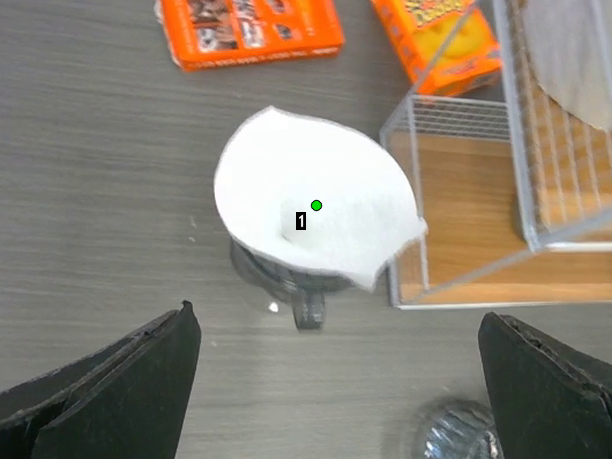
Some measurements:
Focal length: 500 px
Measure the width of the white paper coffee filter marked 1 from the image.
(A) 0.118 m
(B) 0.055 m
(A)
